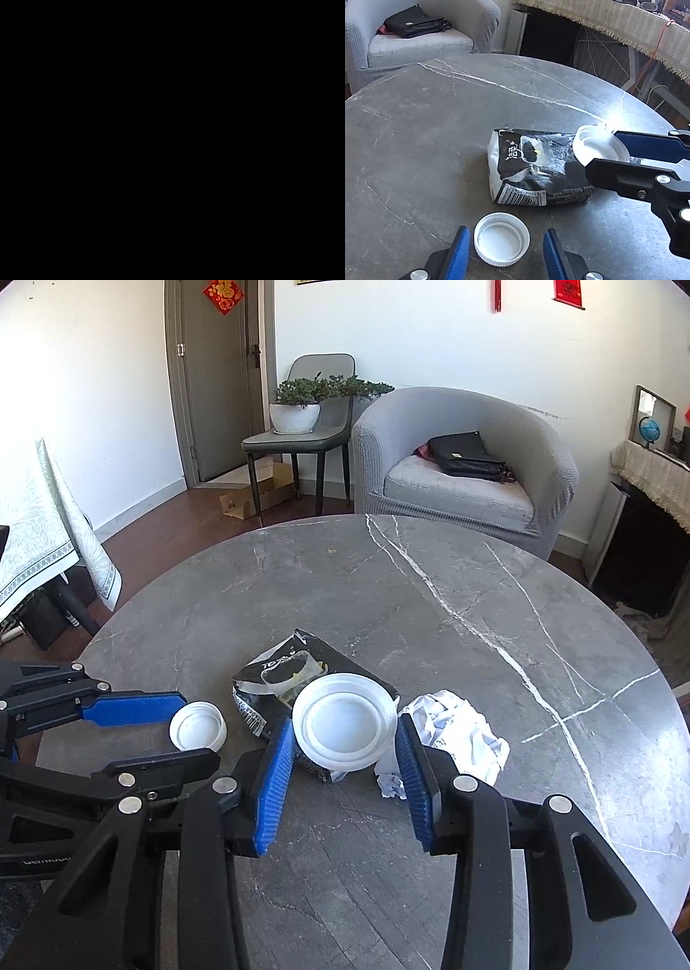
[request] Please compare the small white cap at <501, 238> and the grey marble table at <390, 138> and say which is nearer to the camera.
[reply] the small white cap
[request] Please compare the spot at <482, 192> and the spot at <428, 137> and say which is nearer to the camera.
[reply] the spot at <482, 192>
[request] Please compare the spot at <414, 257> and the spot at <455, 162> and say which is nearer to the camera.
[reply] the spot at <414, 257>
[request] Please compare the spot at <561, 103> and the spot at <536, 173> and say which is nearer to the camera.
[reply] the spot at <536, 173>
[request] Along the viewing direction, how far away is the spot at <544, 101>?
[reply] approx. 26.8 cm
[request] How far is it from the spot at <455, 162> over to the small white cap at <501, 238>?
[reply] approx. 7.0 cm
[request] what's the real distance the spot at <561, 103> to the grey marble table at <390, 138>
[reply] approx. 19.5 cm
